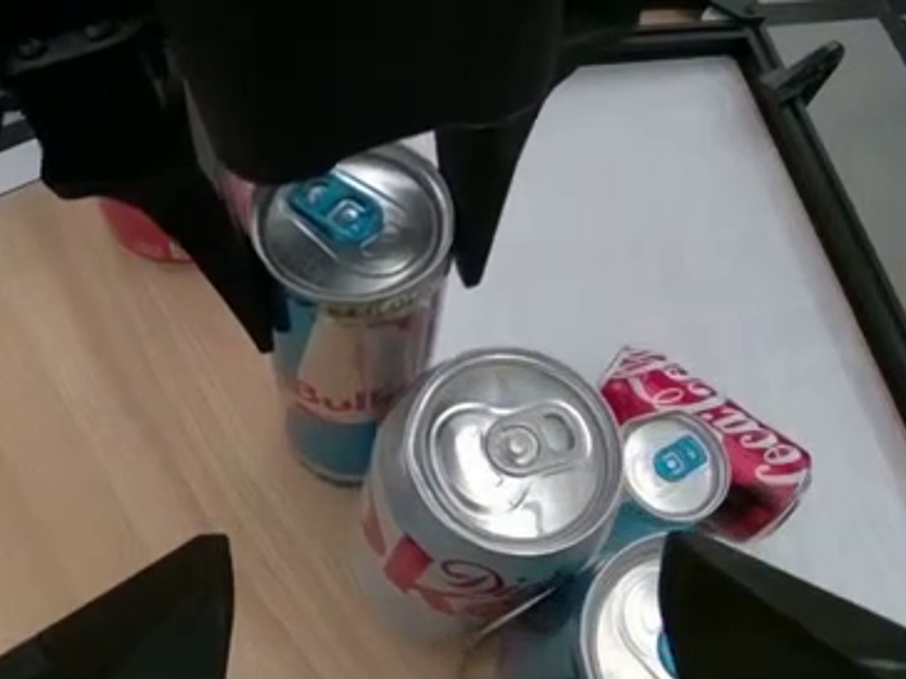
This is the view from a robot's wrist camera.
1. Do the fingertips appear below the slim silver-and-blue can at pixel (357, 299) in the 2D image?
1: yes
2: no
1
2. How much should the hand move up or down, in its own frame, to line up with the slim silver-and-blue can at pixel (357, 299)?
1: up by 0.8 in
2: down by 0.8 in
1
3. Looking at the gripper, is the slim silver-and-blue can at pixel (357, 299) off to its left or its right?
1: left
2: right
1
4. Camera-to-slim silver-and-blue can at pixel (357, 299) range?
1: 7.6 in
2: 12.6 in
1
